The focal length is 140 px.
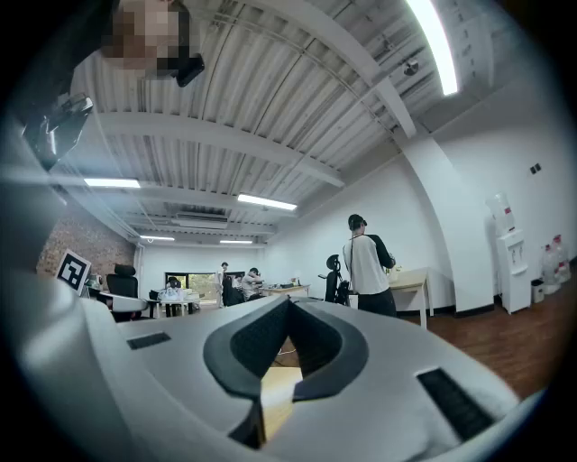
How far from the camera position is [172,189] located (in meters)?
2.375

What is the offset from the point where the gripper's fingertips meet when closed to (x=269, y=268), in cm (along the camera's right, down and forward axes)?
(-80.4, 156.0, 540.1)

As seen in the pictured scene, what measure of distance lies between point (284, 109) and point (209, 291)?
6007mm

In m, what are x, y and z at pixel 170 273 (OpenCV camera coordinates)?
(-4.556, 1.719, 4.195)

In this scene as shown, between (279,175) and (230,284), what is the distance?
2376 mm

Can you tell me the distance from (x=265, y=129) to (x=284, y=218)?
10.510 feet

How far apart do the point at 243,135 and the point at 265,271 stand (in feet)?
15.754

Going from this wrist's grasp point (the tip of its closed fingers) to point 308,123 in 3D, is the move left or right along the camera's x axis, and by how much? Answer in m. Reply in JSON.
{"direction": "right", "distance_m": 0.292}

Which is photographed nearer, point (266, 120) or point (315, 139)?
point (266, 120)

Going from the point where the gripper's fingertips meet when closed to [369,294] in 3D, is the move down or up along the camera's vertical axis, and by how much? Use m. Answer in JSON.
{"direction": "down", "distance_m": 0.541}

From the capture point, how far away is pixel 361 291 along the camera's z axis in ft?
3.726

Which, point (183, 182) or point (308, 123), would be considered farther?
point (183, 182)

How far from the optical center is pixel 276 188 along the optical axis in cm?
295.2

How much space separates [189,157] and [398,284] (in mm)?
3372

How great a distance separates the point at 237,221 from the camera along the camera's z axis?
4534 millimetres

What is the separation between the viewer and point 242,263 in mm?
5259

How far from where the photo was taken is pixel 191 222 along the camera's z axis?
10.844 feet

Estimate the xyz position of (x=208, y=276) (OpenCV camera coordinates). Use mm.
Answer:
(-3187, 1879, 4853)

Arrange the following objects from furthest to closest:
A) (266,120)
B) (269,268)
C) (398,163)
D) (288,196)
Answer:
(269,268) → (288,196) → (398,163) → (266,120)

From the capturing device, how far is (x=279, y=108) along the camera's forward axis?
1.415 meters

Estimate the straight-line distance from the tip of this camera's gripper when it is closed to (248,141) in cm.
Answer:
205.1

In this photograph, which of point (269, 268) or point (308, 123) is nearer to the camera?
point (308, 123)

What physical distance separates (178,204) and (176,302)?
8.462 ft

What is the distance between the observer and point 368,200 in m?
2.299

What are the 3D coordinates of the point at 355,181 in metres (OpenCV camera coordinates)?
(1.300, -0.925, 2.430)

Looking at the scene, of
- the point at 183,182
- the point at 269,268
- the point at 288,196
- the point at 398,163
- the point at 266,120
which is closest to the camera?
the point at 266,120

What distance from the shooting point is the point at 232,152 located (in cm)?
197.5
